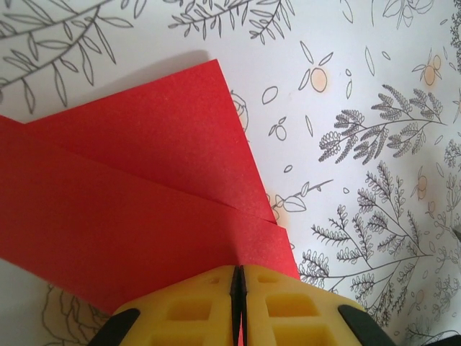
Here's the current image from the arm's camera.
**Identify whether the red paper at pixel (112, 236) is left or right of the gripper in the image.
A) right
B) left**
B

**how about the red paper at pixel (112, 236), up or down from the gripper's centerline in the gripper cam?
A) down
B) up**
B

